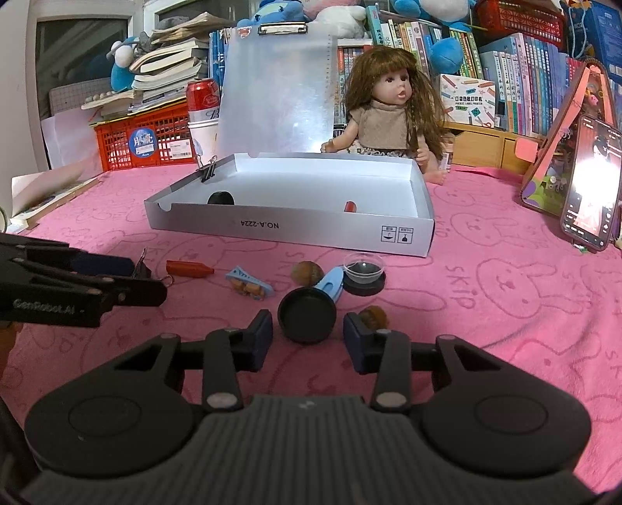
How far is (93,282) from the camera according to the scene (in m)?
0.132

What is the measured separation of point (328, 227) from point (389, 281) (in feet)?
0.227

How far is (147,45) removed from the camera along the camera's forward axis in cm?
54.4

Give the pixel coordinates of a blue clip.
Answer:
(331, 286)

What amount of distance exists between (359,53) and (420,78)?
15.3 centimetres

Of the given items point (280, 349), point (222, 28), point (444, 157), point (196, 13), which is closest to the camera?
point (280, 349)

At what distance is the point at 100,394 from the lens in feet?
0.157

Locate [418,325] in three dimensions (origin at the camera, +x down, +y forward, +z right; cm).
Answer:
(5.0, 17.2, 7.1)

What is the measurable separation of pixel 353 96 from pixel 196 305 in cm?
41.8

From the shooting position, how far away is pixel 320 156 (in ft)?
1.445

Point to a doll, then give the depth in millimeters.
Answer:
(393, 109), 423 millimeters

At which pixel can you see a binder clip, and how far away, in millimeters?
(208, 171), 398 millimeters

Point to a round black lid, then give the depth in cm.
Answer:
[307, 319], 15.4 cm

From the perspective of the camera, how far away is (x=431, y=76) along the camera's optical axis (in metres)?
0.465

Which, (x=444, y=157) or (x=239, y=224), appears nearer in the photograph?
(x=239, y=224)

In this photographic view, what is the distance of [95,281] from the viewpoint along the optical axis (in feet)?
0.439

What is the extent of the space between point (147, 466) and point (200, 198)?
373 mm

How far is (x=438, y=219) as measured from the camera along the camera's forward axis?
12.04 inches

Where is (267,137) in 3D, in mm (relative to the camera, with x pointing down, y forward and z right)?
(-202, 504, -74)

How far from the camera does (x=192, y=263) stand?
0.730ft

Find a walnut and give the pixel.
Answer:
(374, 317)

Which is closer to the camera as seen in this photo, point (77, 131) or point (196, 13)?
point (77, 131)
